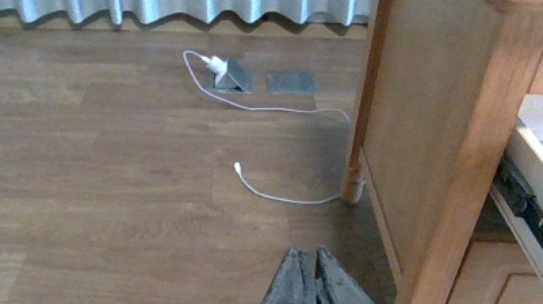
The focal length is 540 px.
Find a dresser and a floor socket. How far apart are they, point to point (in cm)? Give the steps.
Dresser: pixel (451, 102), depth ≈ 48.0 cm
Floor socket: pixel (291, 80), depth ≈ 145.2 cm
Gap across the image ≈ 18.0 cm
Depth gap = 145.2 - 48.0 = 97.2 cm
Straight-line distance = √(gap across the image² + depth gap²) = √(18.0² + 97.2²) = 98.9 cm
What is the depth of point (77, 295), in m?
0.80
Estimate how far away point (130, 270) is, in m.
0.85
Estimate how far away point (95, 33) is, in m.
1.66
